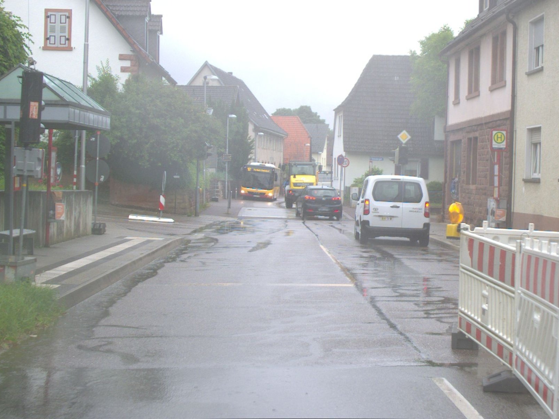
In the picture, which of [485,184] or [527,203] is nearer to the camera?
[527,203]

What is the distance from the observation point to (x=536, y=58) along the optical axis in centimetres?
3277

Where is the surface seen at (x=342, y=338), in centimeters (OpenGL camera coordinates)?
(63, -127, -1186)

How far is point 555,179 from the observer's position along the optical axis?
1187 inches

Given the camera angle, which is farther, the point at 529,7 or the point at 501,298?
the point at 529,7

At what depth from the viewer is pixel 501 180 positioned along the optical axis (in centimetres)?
3770

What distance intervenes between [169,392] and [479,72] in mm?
34489

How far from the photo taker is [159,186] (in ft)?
156

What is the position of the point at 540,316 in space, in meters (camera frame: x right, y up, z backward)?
(1.80, -0.73, -8.22)

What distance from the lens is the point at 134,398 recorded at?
879 cm

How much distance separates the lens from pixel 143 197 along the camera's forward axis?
156 ft

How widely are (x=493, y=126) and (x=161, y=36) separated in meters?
21.6

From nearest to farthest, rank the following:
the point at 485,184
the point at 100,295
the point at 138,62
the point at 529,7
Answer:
the point at 100,295, the point at 529,7, the point at 485,184, the point at 138,62

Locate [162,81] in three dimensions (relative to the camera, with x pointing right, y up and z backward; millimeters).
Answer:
(-4523, 4914, -46297)

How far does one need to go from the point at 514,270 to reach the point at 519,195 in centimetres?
2519

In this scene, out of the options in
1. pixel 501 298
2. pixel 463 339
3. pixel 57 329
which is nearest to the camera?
pixel 501 298

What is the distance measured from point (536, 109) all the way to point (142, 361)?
24.1 metres

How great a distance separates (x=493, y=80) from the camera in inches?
1544

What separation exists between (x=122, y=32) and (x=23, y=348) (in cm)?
3845

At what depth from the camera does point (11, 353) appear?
36.1 feet

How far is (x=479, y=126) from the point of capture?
1628 inches

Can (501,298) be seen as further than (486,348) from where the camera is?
No

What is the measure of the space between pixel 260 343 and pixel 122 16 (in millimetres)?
38561
